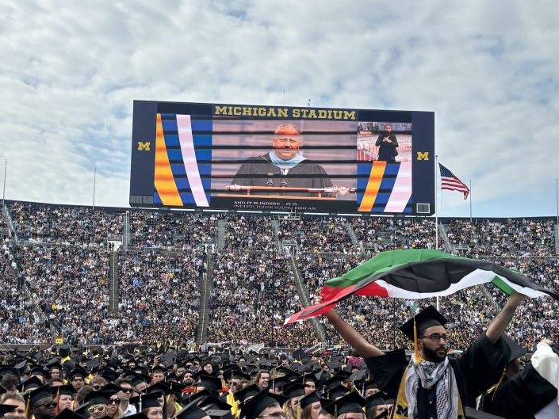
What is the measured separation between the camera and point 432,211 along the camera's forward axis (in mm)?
39351

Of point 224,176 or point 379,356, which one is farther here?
point 224,176

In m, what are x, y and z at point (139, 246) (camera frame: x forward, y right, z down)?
(42.98, -9.43, 2.53)

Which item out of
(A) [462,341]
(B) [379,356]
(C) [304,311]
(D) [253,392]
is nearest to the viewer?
(B) [379,356]

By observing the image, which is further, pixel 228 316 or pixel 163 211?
pixel 163 211

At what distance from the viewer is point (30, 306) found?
35.6m

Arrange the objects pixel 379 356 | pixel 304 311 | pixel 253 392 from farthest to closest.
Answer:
1. pixel 253 392
2. pixel 304 311
3. pixel 379 356

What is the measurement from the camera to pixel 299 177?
39.7 m

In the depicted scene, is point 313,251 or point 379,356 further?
point 313,251

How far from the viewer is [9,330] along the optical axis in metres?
33.5

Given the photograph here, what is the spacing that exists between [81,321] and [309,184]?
1564 centimetres

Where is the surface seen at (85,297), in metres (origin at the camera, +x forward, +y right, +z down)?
(37.42, -11.44, 5.19)

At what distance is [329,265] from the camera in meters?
41.6

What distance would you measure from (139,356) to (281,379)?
13361 mm

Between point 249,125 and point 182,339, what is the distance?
13.9 m

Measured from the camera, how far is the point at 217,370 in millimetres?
15553

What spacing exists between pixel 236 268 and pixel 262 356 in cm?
1537

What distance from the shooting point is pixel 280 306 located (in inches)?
1491

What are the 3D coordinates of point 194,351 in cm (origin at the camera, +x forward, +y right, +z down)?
(3066, -411, 688)

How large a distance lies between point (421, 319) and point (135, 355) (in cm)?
2268

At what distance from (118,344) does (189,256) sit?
10481 mm

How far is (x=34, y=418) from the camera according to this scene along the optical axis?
8118 millimetres

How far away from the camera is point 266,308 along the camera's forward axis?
37583 millimetres
